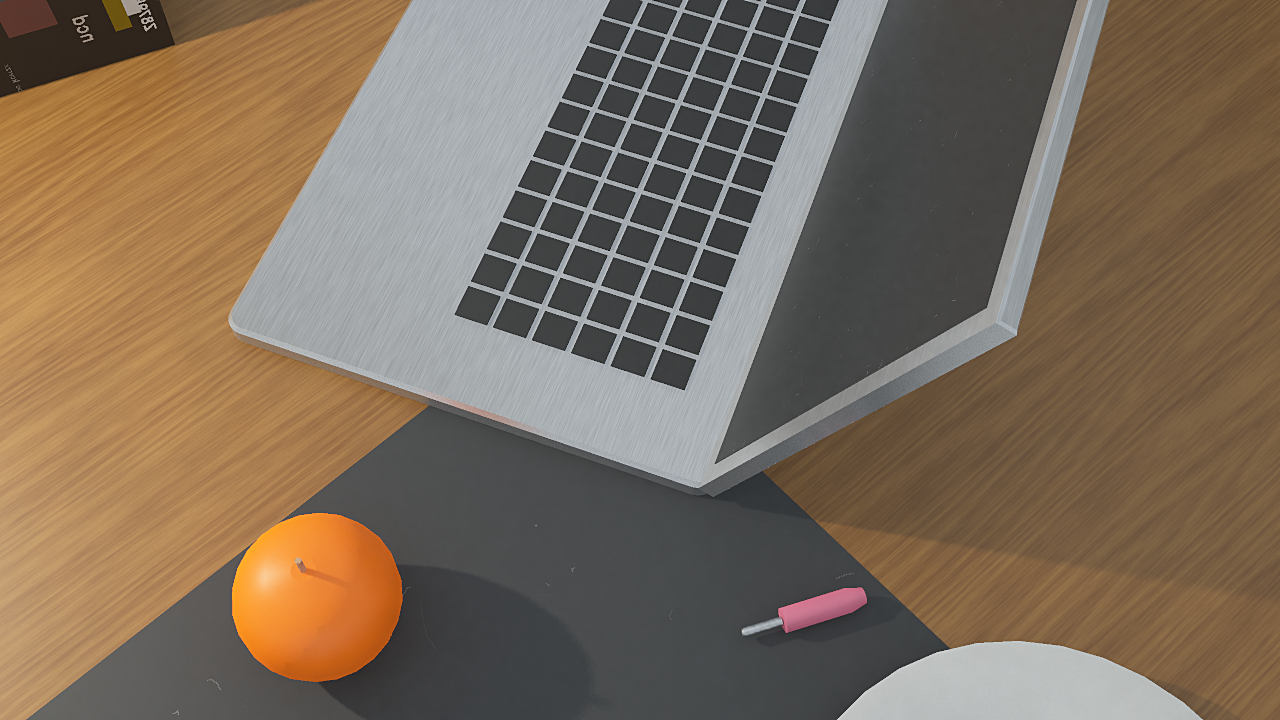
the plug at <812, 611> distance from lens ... 600 mm.
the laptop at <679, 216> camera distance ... 690 mm.
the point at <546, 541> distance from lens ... 625 mm.
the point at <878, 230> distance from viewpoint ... 579 mm.
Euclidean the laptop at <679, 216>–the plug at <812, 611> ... 200 mm.
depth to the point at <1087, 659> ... 587 mm.
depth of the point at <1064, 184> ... 717 mm.
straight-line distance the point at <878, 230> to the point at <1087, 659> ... 193 mm.
